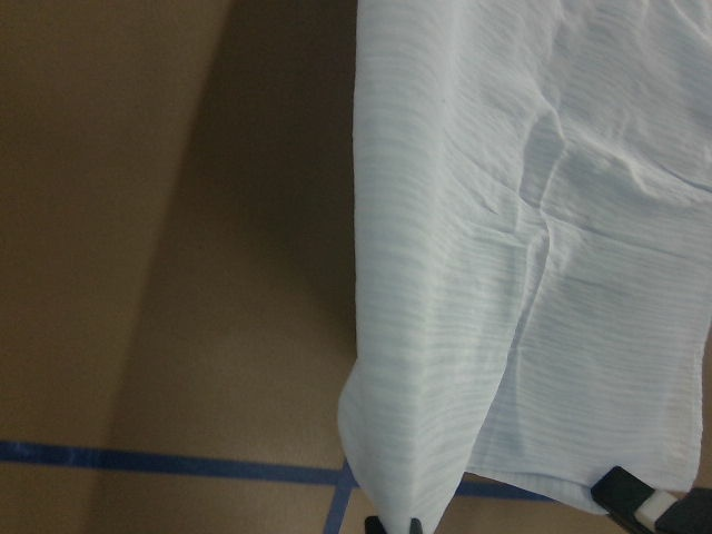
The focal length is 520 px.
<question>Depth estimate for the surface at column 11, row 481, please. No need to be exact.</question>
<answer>Approximately 221 mm.</answer>
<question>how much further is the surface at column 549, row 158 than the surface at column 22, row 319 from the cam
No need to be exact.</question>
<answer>Approximately 80 mm.</answer>
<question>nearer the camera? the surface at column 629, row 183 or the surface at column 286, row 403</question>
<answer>The surface at column 286, row 403.</answer>
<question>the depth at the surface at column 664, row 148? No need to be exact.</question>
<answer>Approximately 323 mm.</answer>
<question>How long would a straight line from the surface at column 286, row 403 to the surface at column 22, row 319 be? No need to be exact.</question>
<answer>Approximately 124 mm.</answer>
